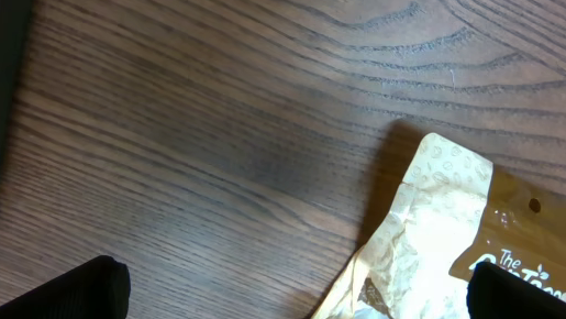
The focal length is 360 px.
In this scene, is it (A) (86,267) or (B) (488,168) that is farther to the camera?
(B) (488,168)

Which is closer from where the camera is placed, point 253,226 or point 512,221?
point 512,221

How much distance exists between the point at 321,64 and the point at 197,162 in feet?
0.29

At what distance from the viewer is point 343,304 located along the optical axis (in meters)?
0.23

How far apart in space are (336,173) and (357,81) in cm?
5.2

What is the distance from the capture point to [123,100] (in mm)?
193

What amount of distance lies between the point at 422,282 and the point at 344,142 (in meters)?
0.08

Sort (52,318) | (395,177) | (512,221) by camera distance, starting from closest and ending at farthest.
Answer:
(52,318), (512,221), (395,177)

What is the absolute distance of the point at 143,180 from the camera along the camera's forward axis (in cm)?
20.7

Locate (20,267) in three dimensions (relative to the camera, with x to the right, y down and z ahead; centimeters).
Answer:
(-16.2, 6.7, 22.6)

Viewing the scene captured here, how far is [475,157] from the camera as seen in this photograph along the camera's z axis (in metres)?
0.17

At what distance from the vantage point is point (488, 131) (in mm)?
194

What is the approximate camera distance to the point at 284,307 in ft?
0.76

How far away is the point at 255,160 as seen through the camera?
0.20 m

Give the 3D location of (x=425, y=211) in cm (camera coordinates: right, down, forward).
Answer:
(6.8, 2.5, 16.8)

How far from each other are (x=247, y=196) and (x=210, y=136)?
0.04 m

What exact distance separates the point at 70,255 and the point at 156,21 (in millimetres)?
150

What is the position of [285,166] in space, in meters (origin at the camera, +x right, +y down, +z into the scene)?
(0.001, 0.004, 0.203)

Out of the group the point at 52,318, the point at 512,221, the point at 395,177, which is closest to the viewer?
the point at 52,318

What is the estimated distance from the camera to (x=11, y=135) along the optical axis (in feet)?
0.66

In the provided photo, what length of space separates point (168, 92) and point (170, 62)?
0.64 inches

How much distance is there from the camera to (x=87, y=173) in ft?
0.68

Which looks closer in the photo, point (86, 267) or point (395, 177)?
point (86, 267)
